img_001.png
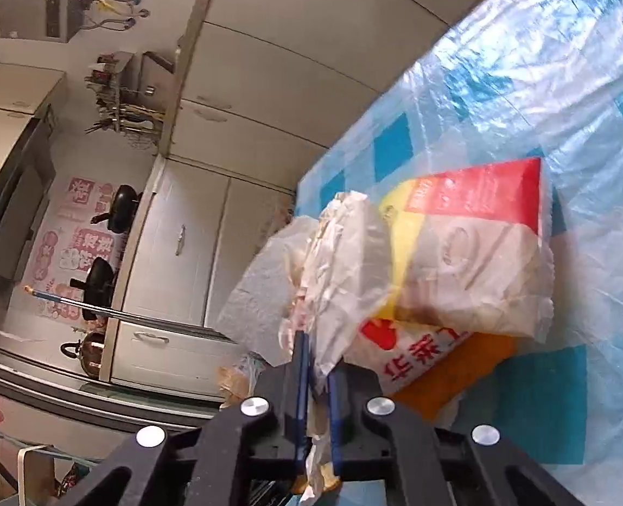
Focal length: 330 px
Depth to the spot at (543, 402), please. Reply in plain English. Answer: I'd say 4.8 inches.
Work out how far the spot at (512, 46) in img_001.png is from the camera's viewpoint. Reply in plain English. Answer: Its depth is about 7.0 inches.
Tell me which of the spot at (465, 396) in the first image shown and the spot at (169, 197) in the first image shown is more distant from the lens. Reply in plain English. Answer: The spot at (169, 197) in the first image shown is farther.
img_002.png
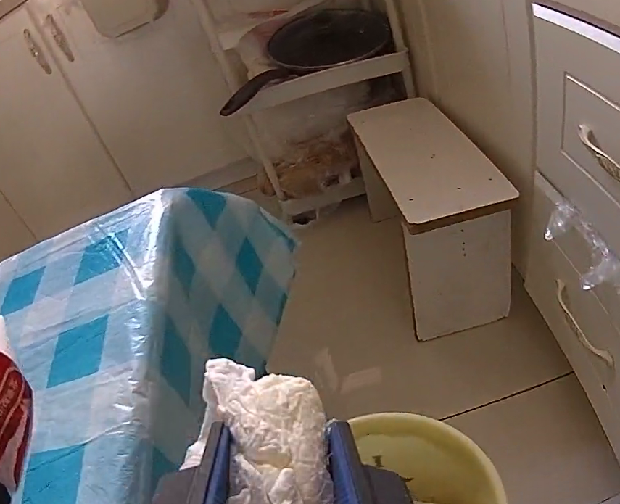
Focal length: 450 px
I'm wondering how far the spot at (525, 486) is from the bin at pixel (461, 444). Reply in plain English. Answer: That's roughly 10.9 inches.
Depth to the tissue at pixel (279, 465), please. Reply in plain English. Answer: 4.0 inches, roughly.
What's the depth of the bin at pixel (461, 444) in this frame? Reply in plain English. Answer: 13.6 inches, roughly.
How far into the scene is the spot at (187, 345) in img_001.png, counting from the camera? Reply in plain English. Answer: That's 45.0 inches.
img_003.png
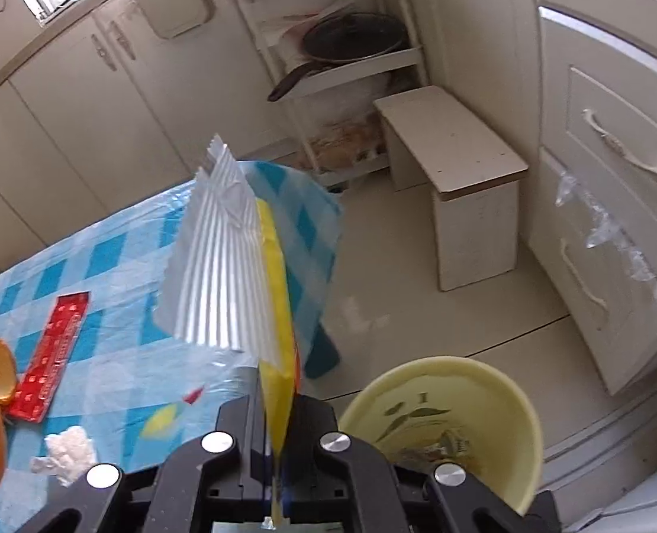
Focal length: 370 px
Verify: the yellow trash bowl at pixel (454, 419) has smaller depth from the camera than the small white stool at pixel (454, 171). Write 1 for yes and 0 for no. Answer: 1
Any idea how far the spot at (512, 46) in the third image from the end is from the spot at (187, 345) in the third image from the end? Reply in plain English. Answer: roughly 49.0 inches
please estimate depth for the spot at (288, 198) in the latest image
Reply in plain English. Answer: 18.9 inches or so.
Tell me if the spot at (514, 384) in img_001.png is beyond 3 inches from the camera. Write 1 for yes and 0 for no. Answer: 1
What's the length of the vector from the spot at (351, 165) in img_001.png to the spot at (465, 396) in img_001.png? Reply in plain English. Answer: Just about 10.9 inches.
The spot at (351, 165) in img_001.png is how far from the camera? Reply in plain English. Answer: I'd say 14.6 inches.
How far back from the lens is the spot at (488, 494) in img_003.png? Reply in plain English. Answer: 2.4 inches, roughly.
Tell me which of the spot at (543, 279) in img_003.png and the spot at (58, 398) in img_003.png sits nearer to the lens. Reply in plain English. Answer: Should be the spot at (58, 398) in img_003.png.
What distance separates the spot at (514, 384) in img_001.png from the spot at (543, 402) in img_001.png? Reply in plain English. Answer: Close to 0.8 inches.
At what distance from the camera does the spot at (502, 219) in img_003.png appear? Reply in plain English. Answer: 23.8 inches or so.
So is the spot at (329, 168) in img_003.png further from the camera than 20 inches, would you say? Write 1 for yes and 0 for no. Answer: 1
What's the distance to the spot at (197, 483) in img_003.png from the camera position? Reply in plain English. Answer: About 2.3 inches from the camera.
